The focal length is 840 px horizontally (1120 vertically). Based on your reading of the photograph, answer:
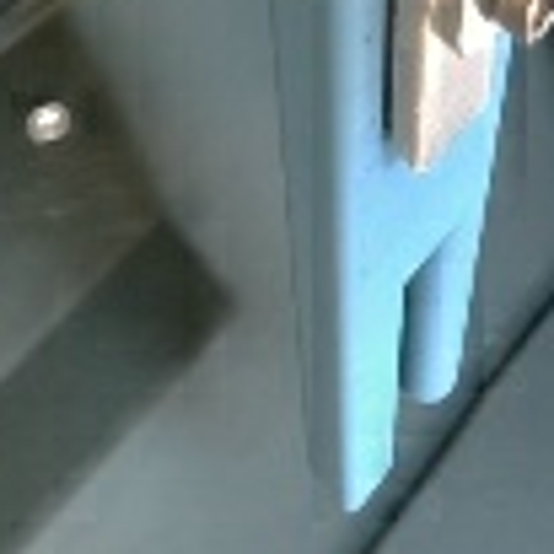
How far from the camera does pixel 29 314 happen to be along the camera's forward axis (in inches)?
11.58

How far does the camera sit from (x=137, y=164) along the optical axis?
30.9 centimetres

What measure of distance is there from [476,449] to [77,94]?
215 millimetres

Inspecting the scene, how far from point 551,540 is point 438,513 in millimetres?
51

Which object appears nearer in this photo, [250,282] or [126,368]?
[126,368]

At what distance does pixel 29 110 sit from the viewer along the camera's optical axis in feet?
0.944

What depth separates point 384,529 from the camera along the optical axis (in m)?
0.386

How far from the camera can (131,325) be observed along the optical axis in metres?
0.296

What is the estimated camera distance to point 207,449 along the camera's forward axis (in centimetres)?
33.9

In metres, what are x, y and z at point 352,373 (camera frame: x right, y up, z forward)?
(0.018, -0.017, 0.195)

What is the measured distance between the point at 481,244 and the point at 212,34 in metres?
0.156

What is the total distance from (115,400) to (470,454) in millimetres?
179

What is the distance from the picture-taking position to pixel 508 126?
403 millimetres

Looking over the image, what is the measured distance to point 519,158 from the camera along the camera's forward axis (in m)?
0.408

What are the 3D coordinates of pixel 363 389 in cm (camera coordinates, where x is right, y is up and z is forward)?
(2.1, -2.0, 20.4)

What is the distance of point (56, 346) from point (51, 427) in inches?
0.90

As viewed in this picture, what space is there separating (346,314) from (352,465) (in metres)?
0.056

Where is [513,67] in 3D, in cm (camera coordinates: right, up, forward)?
(11.6, 7.7, 40.2)

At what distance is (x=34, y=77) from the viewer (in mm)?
288
